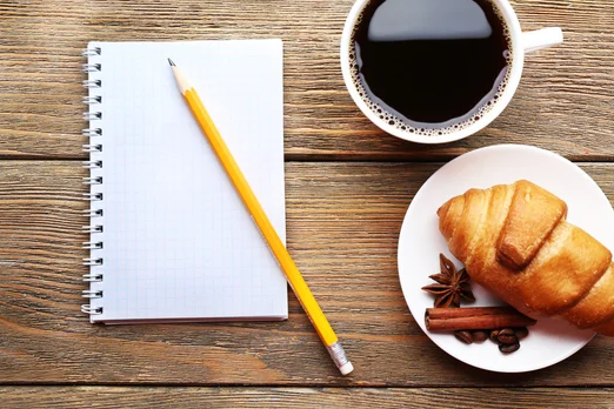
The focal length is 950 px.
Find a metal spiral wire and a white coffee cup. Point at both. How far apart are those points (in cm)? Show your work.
Metal spiral wire: pixel (93, 182), depth ≈ 50.6 cm
White coffee cup: pixel (507, 17), depth ≈ 46.6 cm
Offset in the image plane ≈ 22.8 cm
Depth offset = 50.6 - 46.6 = 4.0 cm
Distance = √(offset in the image plane² + depth offset²) = √(22.8² + 4.0²) = 23.1 cm
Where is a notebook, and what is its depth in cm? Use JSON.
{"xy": [181, 183], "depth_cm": 50.6}
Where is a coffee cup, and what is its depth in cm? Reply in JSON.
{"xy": [434, 52], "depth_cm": 47.4}
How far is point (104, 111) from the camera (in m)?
0.507
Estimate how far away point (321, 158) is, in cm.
51.1
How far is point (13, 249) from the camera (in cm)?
51.1
